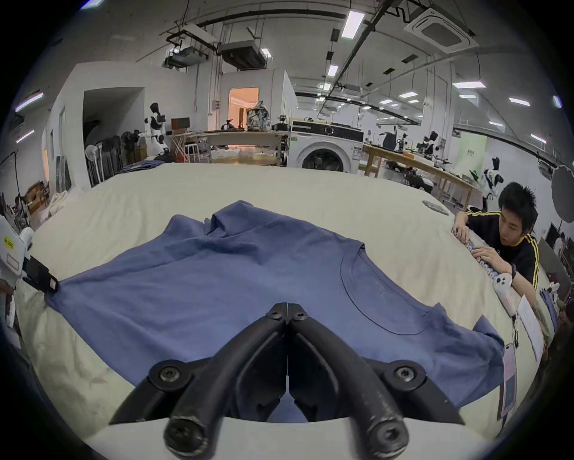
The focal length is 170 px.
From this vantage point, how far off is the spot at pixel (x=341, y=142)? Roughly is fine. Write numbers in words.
One hundred twenty centimetres

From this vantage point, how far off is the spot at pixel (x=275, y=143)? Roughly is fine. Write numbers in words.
One hundred forty-six centimetres

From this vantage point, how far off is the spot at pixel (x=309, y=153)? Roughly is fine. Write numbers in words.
One hundred twenty-nine centimetres

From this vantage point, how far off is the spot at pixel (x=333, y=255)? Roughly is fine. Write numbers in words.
Thirty centimetres

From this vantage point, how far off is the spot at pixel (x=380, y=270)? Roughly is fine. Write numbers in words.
Twenty-seven centimetres

